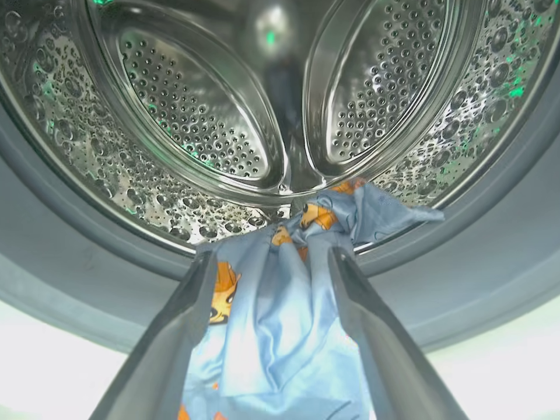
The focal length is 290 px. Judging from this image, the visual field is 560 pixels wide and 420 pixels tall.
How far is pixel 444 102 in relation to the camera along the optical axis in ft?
1.254

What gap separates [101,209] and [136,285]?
0.237ft

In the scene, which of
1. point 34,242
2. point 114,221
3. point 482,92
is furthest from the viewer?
point 482,92

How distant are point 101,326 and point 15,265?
0.054m

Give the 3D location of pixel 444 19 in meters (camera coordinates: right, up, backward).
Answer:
(0.204, 0.238, -0.366)

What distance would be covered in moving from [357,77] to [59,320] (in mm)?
425

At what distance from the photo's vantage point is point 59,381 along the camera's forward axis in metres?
0.174

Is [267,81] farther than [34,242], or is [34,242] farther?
[267,81]

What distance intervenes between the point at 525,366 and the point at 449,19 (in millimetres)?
388

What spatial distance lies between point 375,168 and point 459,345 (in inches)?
12.44

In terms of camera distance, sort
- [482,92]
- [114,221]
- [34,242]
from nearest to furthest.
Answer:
[34,242] → [114,221] → [482,92]

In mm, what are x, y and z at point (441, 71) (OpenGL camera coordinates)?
(213, 183, -389)

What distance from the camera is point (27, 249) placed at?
14.0 centimetres

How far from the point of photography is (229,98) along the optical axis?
419 mm

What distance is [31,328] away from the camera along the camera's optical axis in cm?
15.2

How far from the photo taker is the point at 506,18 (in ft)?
0.983

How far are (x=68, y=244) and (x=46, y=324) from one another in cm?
4.7

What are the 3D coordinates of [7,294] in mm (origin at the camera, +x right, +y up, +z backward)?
(-142, -44, -135)

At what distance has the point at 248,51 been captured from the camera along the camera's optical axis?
37.9cm

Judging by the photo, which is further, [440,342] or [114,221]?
[114,221]

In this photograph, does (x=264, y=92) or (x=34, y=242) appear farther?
(x=264, y=92)

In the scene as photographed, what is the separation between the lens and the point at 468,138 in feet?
1.072

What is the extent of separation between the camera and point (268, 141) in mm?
449
